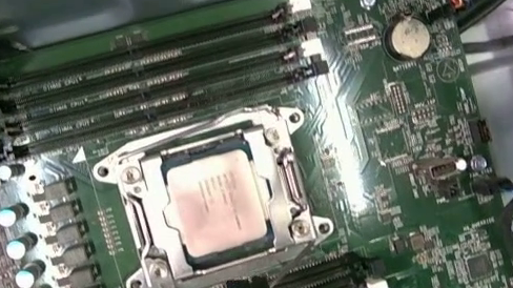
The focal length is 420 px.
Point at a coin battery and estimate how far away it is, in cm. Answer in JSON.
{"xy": [407, 38], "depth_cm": 20.3}
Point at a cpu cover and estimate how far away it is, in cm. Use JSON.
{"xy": [289, 182], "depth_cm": 19.7}
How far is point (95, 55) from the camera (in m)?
0.193
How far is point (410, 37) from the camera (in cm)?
20.4
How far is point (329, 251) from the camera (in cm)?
20.5
